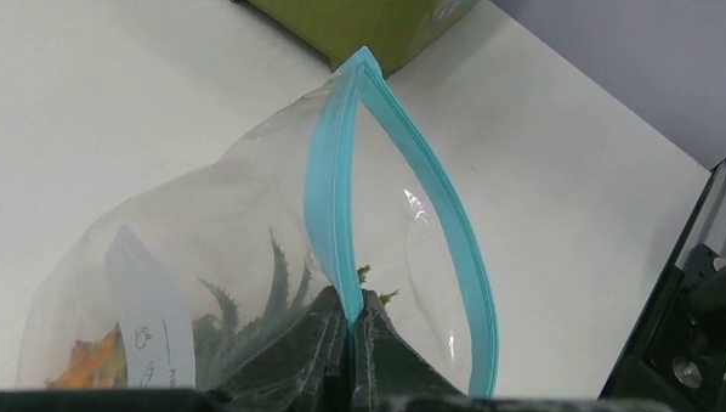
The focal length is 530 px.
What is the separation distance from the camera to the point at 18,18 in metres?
0.473

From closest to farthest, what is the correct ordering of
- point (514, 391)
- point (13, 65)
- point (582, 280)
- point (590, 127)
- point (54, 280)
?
point (54, 280) → point (514, 391) → point (13, 65) → point (582, 280) → point (590, 127)

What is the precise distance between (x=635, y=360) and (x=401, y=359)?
0.445 meters

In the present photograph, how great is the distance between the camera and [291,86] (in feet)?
1.737

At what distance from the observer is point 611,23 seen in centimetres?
69.8

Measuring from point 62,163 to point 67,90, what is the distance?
0.078 meters

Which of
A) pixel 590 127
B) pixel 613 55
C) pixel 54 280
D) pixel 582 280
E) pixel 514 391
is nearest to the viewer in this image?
pixel 54 280

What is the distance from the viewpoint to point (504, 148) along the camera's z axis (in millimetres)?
577

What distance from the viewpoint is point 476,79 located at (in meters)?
0.637

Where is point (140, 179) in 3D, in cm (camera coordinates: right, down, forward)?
(-17.3, -2.0, 41.3)

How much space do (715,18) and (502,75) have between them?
0.852 ft

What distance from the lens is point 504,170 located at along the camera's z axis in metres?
0.556

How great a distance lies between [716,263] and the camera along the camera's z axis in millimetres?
553

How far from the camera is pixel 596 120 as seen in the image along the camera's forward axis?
0.669 metres

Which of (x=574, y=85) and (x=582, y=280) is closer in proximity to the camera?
(x=582, y=280)

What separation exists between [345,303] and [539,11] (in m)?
0.728

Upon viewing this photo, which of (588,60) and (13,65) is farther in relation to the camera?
(588,60)

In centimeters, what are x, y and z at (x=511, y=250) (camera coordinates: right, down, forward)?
(14.0, 4.3, 49.1)

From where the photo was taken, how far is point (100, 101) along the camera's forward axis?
17.58 inches

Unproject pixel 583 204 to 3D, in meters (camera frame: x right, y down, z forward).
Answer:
(0.238, -0.001, 0.564)

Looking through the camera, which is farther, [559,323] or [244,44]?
[244,44]

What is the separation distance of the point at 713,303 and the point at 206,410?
1.834ft

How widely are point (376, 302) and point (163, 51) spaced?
17.82 inches
